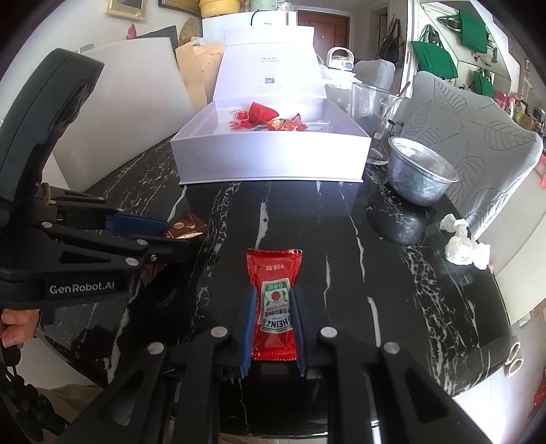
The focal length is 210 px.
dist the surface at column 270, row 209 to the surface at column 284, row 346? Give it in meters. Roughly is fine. about 0.13 m
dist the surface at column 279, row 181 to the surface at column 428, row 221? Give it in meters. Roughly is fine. about 0.18 m
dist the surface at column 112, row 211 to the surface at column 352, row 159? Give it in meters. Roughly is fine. about 0.24 m
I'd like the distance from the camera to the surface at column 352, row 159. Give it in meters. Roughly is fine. about 0.21 m
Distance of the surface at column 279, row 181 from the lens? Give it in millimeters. about 232 mm
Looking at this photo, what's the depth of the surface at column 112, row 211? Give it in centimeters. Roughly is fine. about 13 cm
